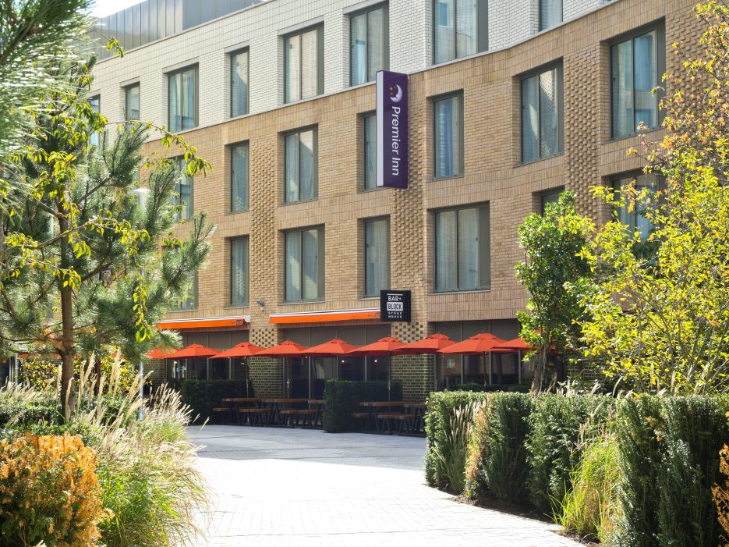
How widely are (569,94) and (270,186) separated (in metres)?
12.8

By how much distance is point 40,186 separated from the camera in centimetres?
991

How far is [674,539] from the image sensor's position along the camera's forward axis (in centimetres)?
820

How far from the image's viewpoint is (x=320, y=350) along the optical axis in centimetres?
3073

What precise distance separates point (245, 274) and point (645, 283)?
1046 inches

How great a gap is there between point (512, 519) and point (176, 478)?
4809mm

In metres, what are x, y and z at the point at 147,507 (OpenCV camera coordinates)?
(-1.60, 1.73, 8.07)

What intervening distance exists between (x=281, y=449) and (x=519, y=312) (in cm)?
629

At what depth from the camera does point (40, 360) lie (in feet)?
79.0

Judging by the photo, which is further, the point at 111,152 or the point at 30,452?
the point at 111,152

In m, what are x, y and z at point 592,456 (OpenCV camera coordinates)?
(2.26, 1.82, 10.75)

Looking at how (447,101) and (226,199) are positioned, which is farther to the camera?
(226,199)

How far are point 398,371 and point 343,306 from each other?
304 cm

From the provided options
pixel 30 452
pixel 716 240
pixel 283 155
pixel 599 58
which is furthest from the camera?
pixel 283 155

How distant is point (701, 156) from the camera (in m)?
17.4

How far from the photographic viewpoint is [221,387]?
3487 cm

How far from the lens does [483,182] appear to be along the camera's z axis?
2954 centimetres

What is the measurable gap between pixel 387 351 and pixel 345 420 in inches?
102

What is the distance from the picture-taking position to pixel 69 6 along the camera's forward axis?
11.5 ft

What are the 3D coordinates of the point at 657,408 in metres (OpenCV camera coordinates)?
(2.33, 1.07, 8.61)

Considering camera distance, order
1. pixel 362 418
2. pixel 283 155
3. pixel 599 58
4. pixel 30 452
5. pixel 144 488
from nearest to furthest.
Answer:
pixel 30 452, pixel 144 488, pixel 599 58, pixel 362 418, pixel 283 155

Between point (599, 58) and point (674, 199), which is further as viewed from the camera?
point (599, 58)

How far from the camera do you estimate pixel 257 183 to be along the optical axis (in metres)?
37.1
